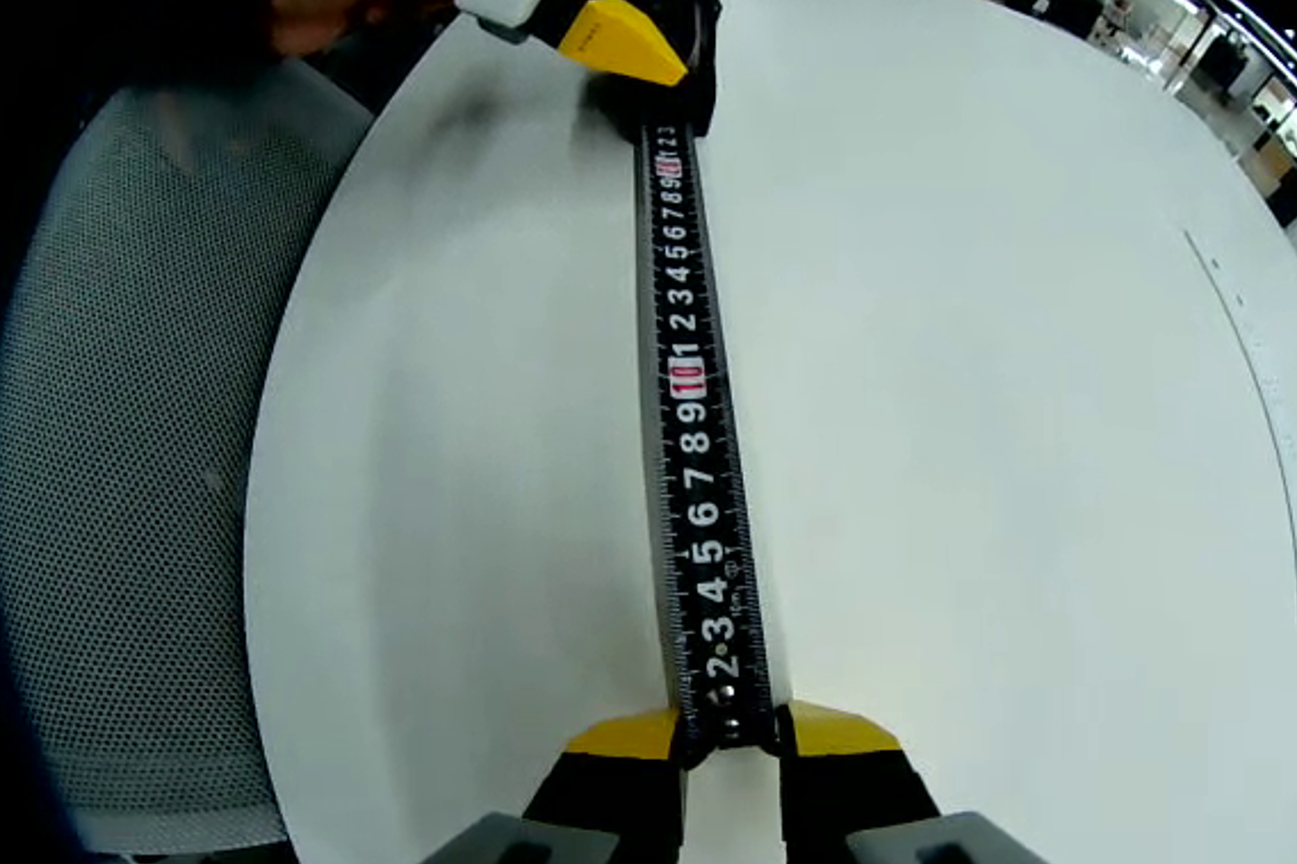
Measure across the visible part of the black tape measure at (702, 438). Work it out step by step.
True size ≈ 2.3 cm
Endpoints: (652, 446), (735, 434)
Apparent size = √((735 − 652)² + (446 − 434)²) = 84 px
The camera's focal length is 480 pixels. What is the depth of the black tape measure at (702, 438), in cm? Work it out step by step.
Depth = focal length × true size / apparent size = 480 × 2.3 / 84 = 13.1 cm
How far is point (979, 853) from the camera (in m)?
0.04
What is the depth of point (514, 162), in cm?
17.8
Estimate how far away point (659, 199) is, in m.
0.15
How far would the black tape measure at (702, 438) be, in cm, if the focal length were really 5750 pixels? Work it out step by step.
Depth = focal length × true size / apparent size = 5750 × 2.3 / 84 = 157.4 cm
